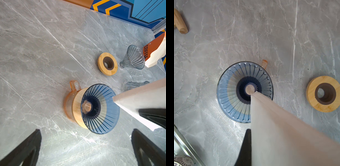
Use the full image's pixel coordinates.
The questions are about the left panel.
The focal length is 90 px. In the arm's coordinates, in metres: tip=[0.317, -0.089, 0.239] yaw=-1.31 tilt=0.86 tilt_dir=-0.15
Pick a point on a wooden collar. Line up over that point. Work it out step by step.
Wooden collar: pixel (76, 109)
Spot straight below the gripper: (55, 119)
Error right in the image: about 0.033 m
Error up in the image: about 0.026 m
Image right, in the arm's axes = (cos(yaw), sin(yaw)) = (cos(-1.31), sin(-1.31)) = (0.258, -0.966)
Image up, in the arm's axes = (-sin(yaw), cos(yaw)) = (0.966, 0.258)
Move = error right * image right + error up * image up = 0.033 * (0.258, -0.966) + 0.026 * (0.966, 0.258) = (0.034, -0.025) m
Goal = tip + move = (0.317, -0.089) + (0.034, -0.025) = (0.351, -0.114) m
Length of the move = sqrt(0.034^2 + (-0.025)^2) = 0.042 m
Lined up already (within 0.02 m)? 0.042 >= 0.02, so no
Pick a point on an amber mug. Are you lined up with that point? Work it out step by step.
Amber mug: pixel (67, 103)
Spot straight below the gripper: (55, 119)
Error right in the image: about 0.031 m
Error up in the image: about 0.045 m
Image right, in the arm's axes = (cos(yaw), sin(yaw)) = (cos(-1.31), sin(-1.31)) = (0.258, -0.966)
Image up, in the arm's axes = (-sin(yaw), cos(yaw)) = (0.966, 0.258)
Move = error right * image right + error up * image up = 0.031 * (0.258, -0.966) + 0.045 * (0.966, 0.258) = (0.051, -0.018) m
Goal = tip + move = (0.317, -0.089) + (0.051, -0.018) = (0.368, -0.107) m
Length of the move = sqrt(0.051^2 + (-0.018)^2) = 0.054 m
Lined up (within 0.02 m)? 0.054 >= 0.02, so no
